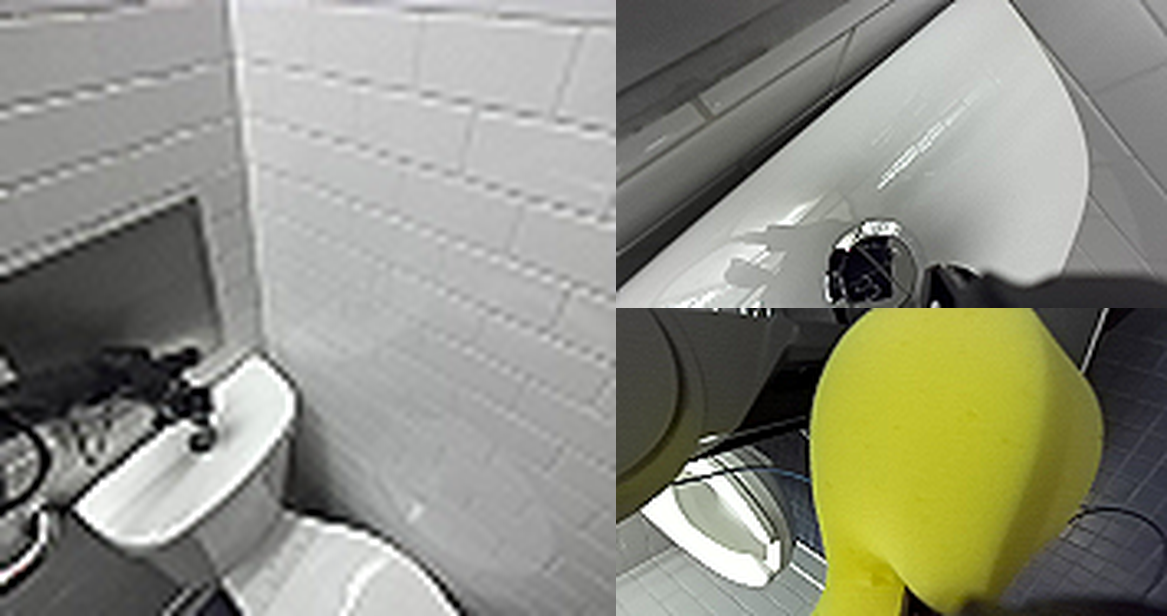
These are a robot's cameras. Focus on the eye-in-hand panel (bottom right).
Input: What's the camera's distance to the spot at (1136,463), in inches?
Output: 23.7 inches
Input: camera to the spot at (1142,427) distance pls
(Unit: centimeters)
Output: 57.9 centimeters
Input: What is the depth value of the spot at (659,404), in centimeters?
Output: 11.7 centimeters
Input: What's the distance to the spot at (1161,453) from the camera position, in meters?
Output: 0.578 meters
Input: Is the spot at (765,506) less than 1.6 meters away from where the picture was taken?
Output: yes
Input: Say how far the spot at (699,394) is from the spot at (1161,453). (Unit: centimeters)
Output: 79.0 centimeters
